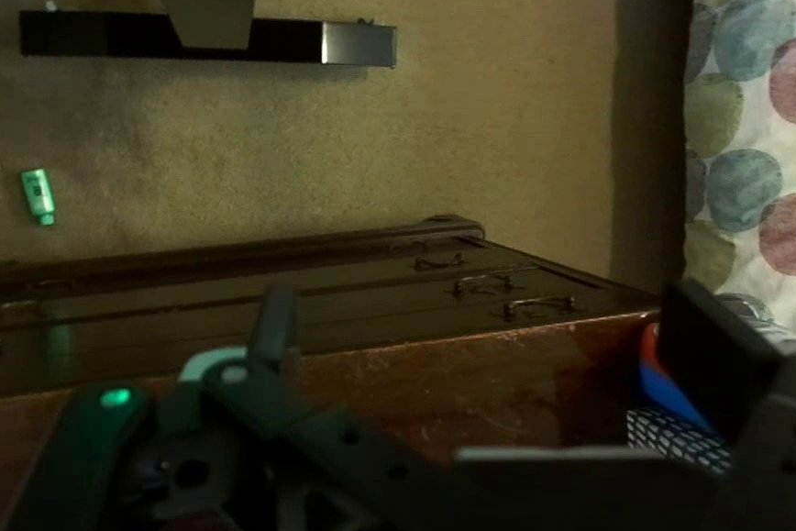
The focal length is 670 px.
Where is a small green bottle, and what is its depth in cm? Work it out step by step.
Pixel: (39, 198)
Edge pixels: (32, 170), (46, 225)
Apparent size = √((46 − 32)² + (225 − 170)²) = 57 px
Physical size ≈ 9.9 cm
Depth = focal length × physical size ÷ apparent size = 670 × 9.9 ÷ 57 = 116.4 cm
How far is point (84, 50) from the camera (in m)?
1.115
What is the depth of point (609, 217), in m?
1.359
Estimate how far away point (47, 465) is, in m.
0.093
